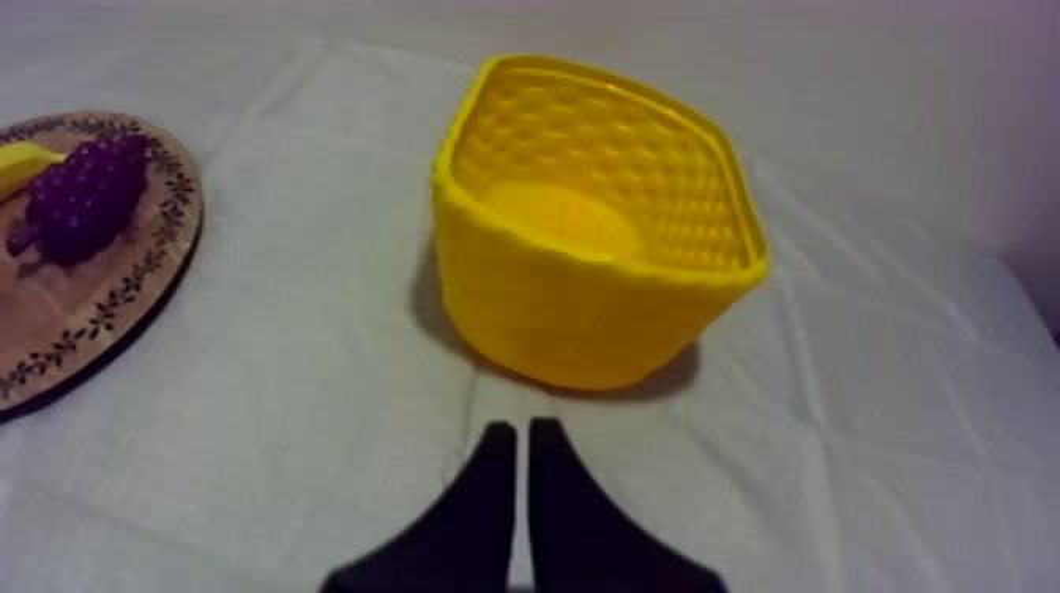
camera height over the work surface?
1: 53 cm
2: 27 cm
2
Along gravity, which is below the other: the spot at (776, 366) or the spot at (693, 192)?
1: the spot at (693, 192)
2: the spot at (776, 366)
2
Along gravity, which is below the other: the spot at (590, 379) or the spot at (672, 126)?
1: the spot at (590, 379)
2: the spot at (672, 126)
1
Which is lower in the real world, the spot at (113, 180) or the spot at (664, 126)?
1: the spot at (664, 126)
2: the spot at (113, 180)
2
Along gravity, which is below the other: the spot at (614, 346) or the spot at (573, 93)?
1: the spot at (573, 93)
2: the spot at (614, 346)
2
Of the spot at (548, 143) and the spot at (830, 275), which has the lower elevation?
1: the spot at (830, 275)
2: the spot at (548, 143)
1
